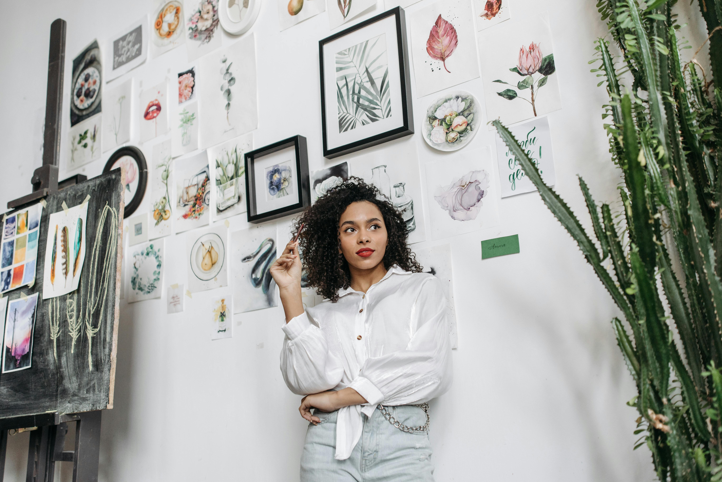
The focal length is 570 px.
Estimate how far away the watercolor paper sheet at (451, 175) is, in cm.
162.5
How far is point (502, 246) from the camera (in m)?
1.54
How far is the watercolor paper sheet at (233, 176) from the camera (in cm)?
218.4
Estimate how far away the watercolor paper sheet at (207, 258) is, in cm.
218.4
